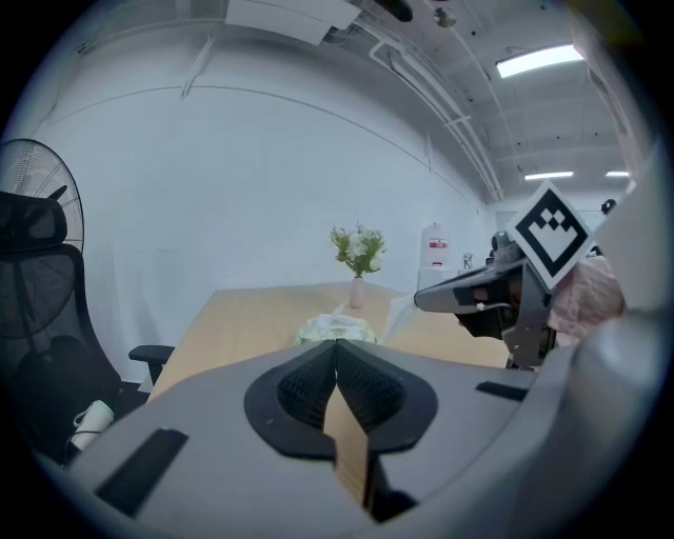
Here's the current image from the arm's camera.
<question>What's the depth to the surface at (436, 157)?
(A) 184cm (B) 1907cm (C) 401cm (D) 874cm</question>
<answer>(A) 184cm</answer>
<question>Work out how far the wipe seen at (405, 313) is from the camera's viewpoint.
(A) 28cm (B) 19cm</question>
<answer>(B) 19cm</answer>
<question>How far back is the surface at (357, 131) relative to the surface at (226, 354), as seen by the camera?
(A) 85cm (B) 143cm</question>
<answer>(A) 85cm</answer>
